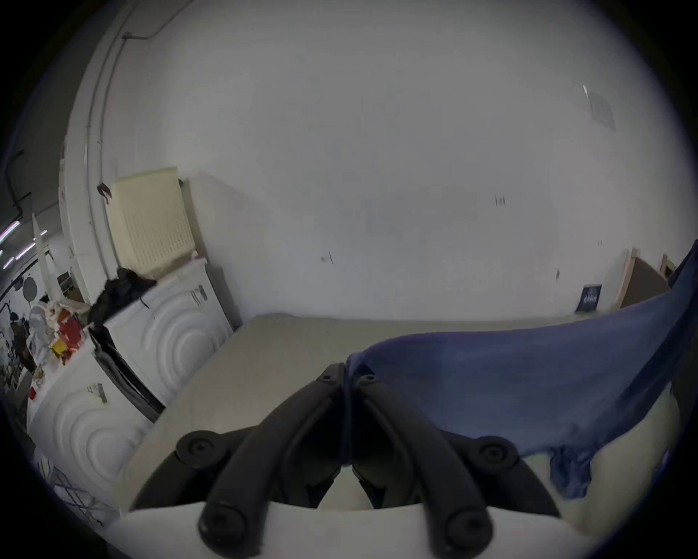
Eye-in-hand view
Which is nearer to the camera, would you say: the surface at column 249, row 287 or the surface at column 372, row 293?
The surface at column 372, row 293 is nearer.

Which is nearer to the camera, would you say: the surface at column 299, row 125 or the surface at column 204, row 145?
The surface at column 299, row 125 is nearer.

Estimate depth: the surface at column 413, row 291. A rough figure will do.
The camera is 76 cm from the surface at column 413, row 291.

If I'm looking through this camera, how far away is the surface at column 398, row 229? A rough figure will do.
Depth: 67 cm.

